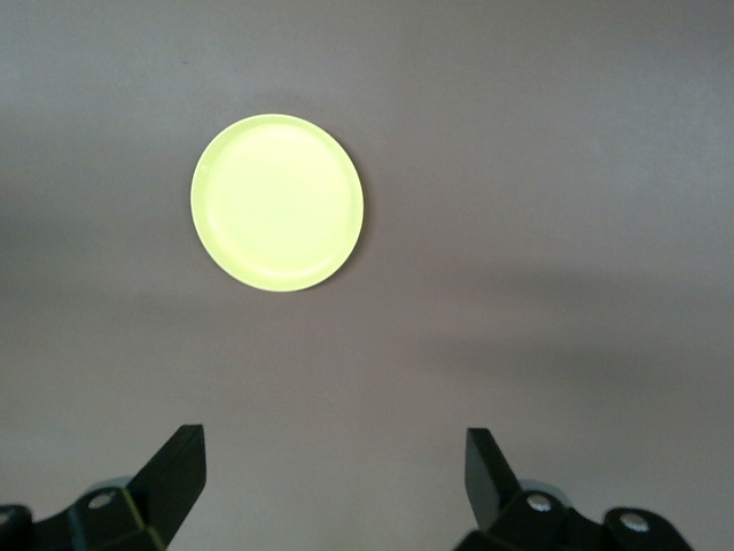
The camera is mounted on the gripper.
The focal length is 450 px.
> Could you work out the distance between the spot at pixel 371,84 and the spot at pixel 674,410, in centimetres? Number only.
49.7
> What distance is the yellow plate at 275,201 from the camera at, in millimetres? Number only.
480
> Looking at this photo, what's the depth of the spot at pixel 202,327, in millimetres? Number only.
524
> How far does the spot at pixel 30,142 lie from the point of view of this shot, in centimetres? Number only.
48.6
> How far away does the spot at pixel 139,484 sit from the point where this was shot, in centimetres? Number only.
11.4
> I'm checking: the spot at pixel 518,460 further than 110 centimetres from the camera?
No.
